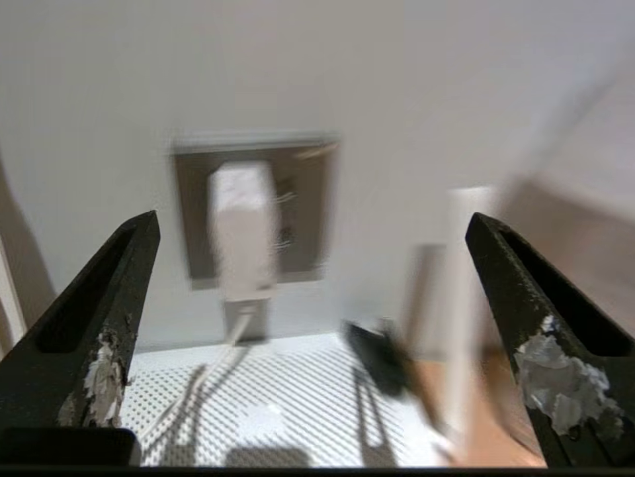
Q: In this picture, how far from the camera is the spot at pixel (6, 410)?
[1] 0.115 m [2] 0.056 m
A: 2
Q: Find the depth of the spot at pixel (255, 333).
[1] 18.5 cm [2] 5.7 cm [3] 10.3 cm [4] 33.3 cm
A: 4
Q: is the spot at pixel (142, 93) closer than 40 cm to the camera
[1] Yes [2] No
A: 1
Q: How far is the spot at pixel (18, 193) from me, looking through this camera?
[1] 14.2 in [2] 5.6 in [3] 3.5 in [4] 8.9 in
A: 4
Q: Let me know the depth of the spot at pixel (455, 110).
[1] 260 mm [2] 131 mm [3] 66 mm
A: 1
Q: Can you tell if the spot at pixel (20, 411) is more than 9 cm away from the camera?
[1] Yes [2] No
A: 2
